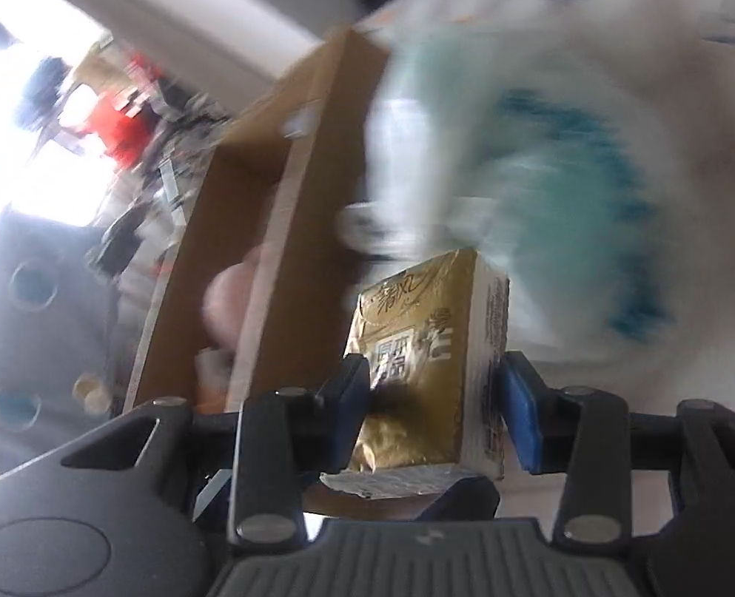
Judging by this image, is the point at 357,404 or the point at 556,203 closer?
the point at 357,404

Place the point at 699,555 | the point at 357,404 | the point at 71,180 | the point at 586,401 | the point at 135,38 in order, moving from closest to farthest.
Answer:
1. the point at 699,555
2. the point at 586,401
3. the point at 357,404
4. the point at 135,38
5. the point at 71,180

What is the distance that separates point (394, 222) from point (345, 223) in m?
0.086

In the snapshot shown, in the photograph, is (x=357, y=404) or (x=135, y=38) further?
(x=135, y=38)

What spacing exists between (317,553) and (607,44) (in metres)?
0.390

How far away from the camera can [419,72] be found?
28.4cm

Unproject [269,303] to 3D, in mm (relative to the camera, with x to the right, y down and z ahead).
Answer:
(-57, 3, 317)

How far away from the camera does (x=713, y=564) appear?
46 millimetres

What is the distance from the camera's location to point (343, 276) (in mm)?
354

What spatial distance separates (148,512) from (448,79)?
0.265m

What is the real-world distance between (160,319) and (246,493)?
515 mm

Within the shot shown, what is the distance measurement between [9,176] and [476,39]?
3.112 metres

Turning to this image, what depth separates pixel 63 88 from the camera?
2672 millimetres

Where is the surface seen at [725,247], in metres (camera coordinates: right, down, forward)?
(0.172, -0.022, 0.225)

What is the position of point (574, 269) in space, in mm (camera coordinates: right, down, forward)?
(87, -12, 223)

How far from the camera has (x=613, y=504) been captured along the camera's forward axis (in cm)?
6.1

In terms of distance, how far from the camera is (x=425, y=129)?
0.267m

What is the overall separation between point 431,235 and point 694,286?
0.428 ft

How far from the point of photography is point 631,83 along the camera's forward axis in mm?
307

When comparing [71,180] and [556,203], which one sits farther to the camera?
[71,180]

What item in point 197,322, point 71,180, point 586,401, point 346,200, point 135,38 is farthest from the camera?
point 71,180

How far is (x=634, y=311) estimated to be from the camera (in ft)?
0.744

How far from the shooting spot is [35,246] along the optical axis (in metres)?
2.503
